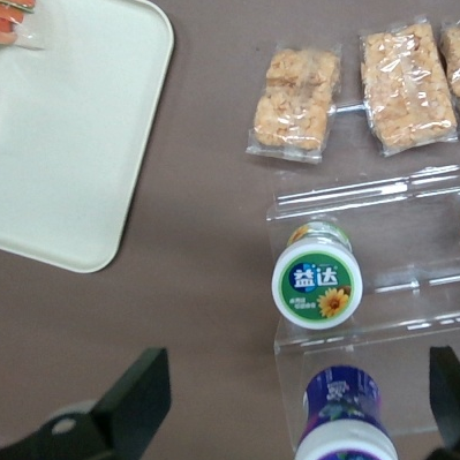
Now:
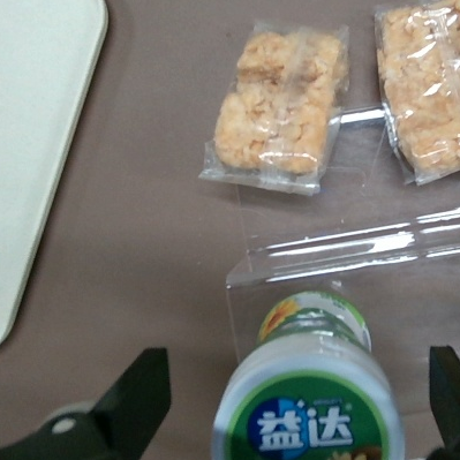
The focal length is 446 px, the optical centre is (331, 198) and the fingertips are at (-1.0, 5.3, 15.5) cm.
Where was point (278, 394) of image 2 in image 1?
[303, 261]
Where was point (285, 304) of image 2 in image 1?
[302, 228]
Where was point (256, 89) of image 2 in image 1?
[280, 93]
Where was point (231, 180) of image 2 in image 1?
[265, 154]
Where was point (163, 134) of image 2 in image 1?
[214, 120]
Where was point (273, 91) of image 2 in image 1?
[291, 94]
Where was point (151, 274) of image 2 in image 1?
[209, 215]
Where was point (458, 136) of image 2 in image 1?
[410, 125]
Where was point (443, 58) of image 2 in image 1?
[404, 71]
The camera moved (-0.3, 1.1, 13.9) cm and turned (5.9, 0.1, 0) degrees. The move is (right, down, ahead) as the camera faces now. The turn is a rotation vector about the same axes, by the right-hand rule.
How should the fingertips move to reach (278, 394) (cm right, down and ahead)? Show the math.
Same point in image 1: (303, 261)
Lens distortion: small
Corrected for the turn = (303, 261) rotated by (-5.9, -0.1, 0) degrees = (302, 309)
Parallax in y = 309 - 394 = -85 px
Pixels from centre = 309 - 198 = 111 px
Depth = (focal length * move down - pixels from centre * move ahead) / parallax = (446 * 1.1 - 111 * 13.9) / (-85) = (490.6 - 1542.9) / (-85) = -1052.3 / (-85) = 12.4 cm
Right of the camera = (x - centre x) * depth / focal length = (278 - 331) * 12.4 / 446 = -1.5 cm
Down from the camera = (y - centre y) * depth / focal length = (394 - 198) * 12.4 / 446 = 5.4 cm
From the fingertips = (right, down, depth) - fingertips = (-1.5, 5.4, 12.4) - (-1.0, 5.3, 15.5) = (-0.5, 0.1, -3.1) cm
If I closed now, would that point be between the fingertips? maybe
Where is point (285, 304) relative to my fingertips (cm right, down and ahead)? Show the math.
Same point in image 1: (302, 228)
Lens distortion: small
Corrected for the turn = (302, 228) rotated by (-5.9, -0.1, 0) degrees = (301, 275)
Parallax in y = 275 - 304 = -29 px
Pixels from centre = 275 - 198 = 77 px
Depth = (focal length * move down - pixels from centre * move ahead) / parallax = (446 * 1.1 - 77 * 13.9) / (-29) = (490.6 - 1070.3) / (-29) = -579.7 / (-29) = 20.0 cm
Right of the camera = (x - centre x) * depth / focal length = (285 - 331) * 20.0 / 446 = -2.1 cm
Down from the camera = (y - centre y) * depth / focal length = (304 - 198) * 20.0 / 446 = 4.8 cm
From the fingertips = (right, down, depth) - fingertips = (-2.1, 4.8, 20.0) - (-1.0, 5.3, 15.5) = (-1.1, -0.5, 4.5) cm
If I closed now, would that point be between the fingertips? no
